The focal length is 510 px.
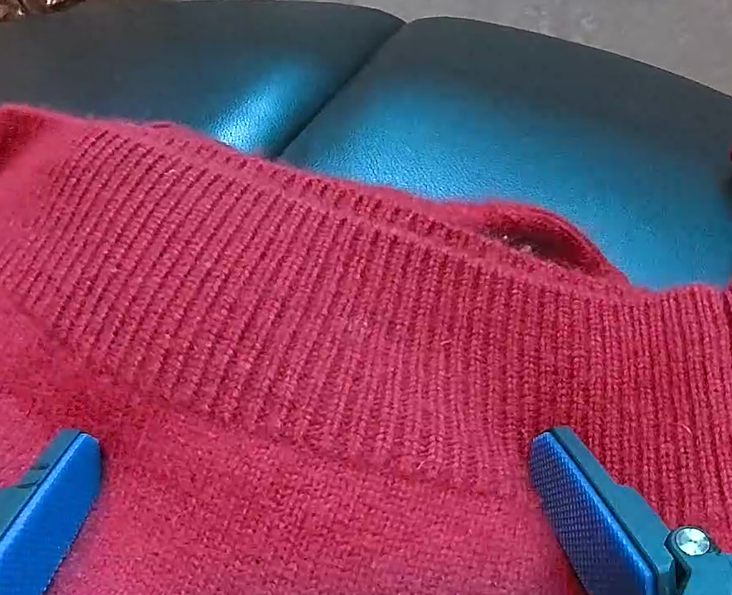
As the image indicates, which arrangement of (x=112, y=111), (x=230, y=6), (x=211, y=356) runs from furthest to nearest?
(x=230, y=6)
(x=112, y=111)
(x=211, y=356)

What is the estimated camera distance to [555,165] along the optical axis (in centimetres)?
25.0

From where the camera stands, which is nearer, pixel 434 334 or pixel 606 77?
pixel 434 334

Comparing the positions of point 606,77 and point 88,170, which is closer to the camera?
point 88,170

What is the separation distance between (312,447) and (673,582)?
8.4cm

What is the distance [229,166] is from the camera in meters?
0.15

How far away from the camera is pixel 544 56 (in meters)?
0.35

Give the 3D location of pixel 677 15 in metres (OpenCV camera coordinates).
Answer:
(0.364, -0.311, 0.440)

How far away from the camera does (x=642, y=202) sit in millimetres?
232

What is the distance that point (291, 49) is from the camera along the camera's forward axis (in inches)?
13.89

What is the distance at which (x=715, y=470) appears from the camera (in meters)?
0.11

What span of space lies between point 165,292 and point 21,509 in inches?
2.77

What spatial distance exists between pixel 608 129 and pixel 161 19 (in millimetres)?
416

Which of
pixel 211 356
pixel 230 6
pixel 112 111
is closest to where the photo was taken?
pixel 211 356

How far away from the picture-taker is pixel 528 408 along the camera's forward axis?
129mm

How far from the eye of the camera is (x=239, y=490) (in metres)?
0.11

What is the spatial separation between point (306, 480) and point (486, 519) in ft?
0.14

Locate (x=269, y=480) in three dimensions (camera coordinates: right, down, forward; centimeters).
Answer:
(-2.2, 4.2, 11.1)

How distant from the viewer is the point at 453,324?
0.14 meters

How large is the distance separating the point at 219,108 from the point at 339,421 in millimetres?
240

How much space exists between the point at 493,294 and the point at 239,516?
8.8cm

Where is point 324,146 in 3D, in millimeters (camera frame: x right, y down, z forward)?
(-21, -79, 261)

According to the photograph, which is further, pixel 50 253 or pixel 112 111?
pixel 112 111
